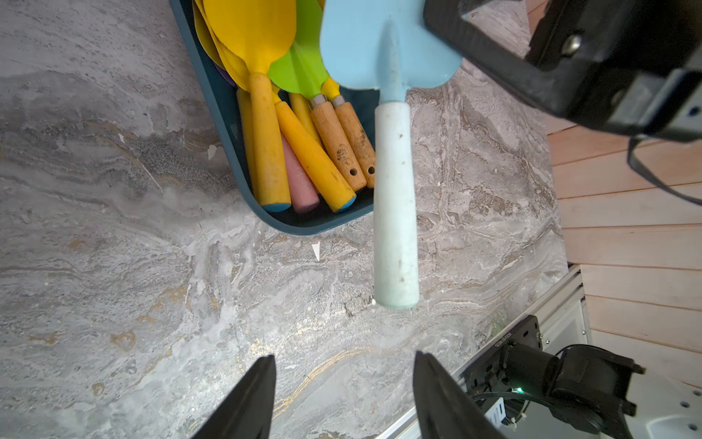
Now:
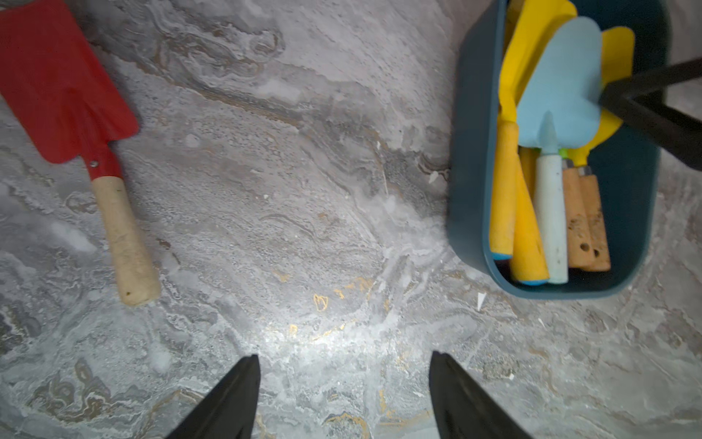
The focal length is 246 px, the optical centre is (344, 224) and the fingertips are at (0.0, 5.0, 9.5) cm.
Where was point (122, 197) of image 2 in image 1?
out of view
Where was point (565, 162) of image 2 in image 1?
[317, 99]
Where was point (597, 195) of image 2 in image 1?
[356, 118]
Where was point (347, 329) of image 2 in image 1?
[176, 350]
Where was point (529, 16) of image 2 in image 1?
out of view
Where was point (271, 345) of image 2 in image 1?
[73, 423]
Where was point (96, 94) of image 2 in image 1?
out of view
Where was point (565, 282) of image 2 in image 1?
[355, 200]
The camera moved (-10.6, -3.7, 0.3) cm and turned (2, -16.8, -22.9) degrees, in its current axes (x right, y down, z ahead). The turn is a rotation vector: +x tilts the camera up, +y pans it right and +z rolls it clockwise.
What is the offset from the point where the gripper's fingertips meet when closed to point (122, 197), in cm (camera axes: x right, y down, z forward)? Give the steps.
Match in image 1: out of view, so can't triangulate
Estimated depth ≈ 17.5 cm
Right of the camera = (x − centre x) × depth / focal length = (122 − 344) × 17.5 / 246 = -15.8 cm
Down from the camera = (y − centre y) × depth / focal length = (197 − 224) × 17.5 / 246 = -1.9 cm
Offset = (right, down, depth) − fingertips = (-15.8, -1.9, 17.5) − (0.0, 5.0, 9.5) = (-15.8, -6.9, 8.0) cm
Is that point where the fingertips would close? no
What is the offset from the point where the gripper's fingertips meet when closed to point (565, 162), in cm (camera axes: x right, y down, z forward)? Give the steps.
Match in image 1: (317, 99)
Lens distortion: small
Without the rotation = (317, 99) rotated by (-2, 16.8, 22.9) degrees = (439, 119)
Disparity in x = 439 − 565 = -126 px
Pixels from centre = 439 − 344 = 95 px
Depth = (focal length × move right − pixels from centre × move ahead) / disparity = (246 × (-10.6) − 95 × 0.3) / (-126) = (-2607.6 − 28.5) / (-126) = -2636.1 / (-126) = 20.9 cm
Right of the camera ≈ 18.8 cm
Down from the camera ≈ -4.9 cm
Offset = (right, down, depth) − fingertips = (18.8, -4.9, 20.9) − (0.0, 5.0, 9.5) = (18.8, -9.9, 11.4) cm
Is that point where the fingertips would close? no
